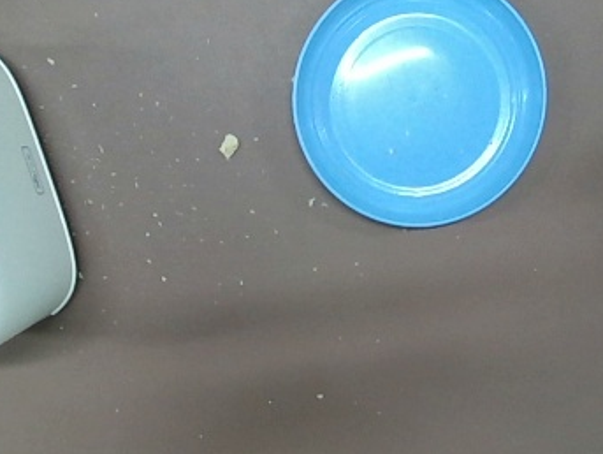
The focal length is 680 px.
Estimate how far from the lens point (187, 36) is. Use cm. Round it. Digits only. 55
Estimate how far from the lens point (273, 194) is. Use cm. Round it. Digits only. 56
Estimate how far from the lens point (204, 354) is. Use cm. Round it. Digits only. 58
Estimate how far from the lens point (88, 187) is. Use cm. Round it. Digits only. 56
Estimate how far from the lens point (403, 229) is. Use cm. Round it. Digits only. 56
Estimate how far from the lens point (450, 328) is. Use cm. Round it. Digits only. 57
